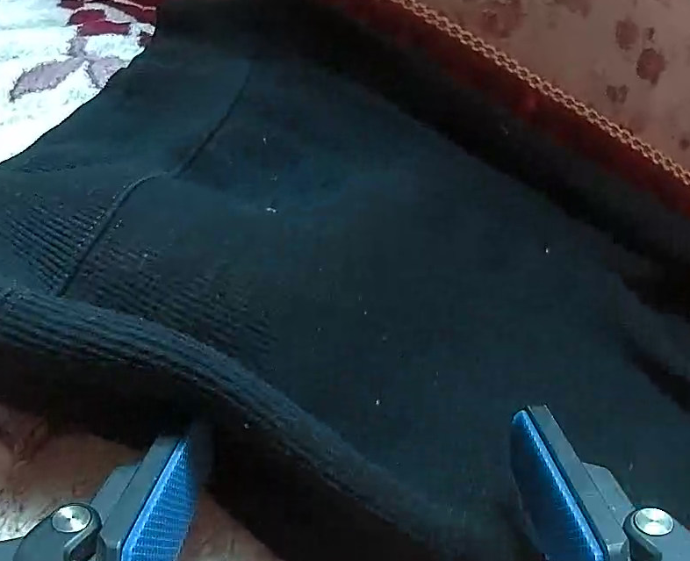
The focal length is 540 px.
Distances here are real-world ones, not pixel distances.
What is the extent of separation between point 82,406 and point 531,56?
0.979 feet

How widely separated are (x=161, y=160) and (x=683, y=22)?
1.018 feet

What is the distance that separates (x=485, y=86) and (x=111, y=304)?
0.26 m

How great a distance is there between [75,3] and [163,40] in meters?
0.11

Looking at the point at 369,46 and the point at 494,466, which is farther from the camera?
the point at 369,46

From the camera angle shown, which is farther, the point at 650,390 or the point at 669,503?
the point at 650,390

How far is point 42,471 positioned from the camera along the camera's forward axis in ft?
0.35

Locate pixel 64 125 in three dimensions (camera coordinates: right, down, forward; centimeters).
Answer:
(-10.8, -5.9, 18.0)

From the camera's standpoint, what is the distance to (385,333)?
14.0 cm

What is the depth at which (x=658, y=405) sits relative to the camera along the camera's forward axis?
0.550 ft

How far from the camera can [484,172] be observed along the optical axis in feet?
0.72

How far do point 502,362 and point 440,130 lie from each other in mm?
120

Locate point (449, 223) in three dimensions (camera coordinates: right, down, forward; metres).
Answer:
(0.036, -0.020, 0.181)

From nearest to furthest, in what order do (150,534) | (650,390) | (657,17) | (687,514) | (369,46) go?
(150,534) → (687,514) → (650,390) → (369,46) → (657,17)

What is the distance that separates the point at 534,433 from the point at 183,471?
0.07 metres

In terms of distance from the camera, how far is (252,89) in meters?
0.21

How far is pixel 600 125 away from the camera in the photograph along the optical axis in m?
0.29

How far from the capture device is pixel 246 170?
17.2cm

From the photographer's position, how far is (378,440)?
0.12m

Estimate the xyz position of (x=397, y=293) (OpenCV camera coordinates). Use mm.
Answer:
(15, 4, 149)

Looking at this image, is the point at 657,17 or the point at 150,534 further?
the point at 657,17

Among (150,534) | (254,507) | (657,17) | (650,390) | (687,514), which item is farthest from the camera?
(657,17)

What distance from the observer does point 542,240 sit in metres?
0.20
